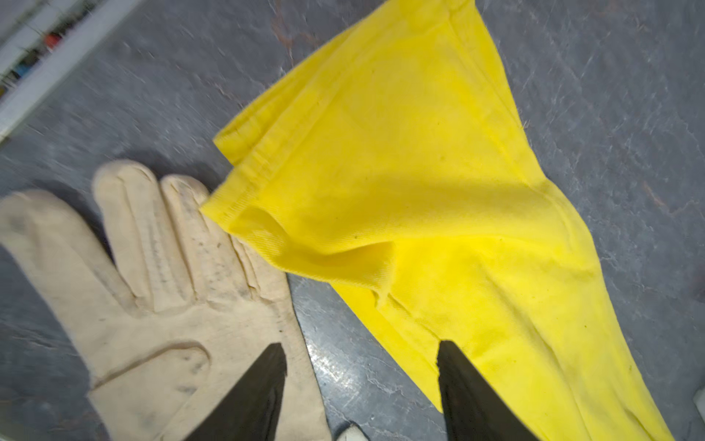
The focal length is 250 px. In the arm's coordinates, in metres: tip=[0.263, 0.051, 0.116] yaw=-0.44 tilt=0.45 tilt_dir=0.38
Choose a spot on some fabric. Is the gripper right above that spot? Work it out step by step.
Fabric: pixel (387, 190)
Where the gripper would land: (322, 285)
Offset right in the image ~ 0.059 m
Offset up in the image ~ 0.054 m
Image right, in the arm's axes = (cos(yaw), sin(yaw)) = (cos(-0.44), sin(-0.44)) = (0.905, -0.426)
Image up, in the arm's axes = (-sin(yaw), cos(yaw)) = (0.426, 0.905)
Move = offset right * image right + offset up * image up = 0.059 * (0.905, -0.426) + 0.054 * (0.426, 0.905) = (0.076, 0.024) m
Goal = tip + move = (0.263, 0.051) + (0.076, 0.024) = (0.339, 0.075) m
Length of the move = sqrt(0.076**2 + 0.024**2) = 0.080 m
Lined up (within 0.02 m)? 0.080 >= 0.02, so no
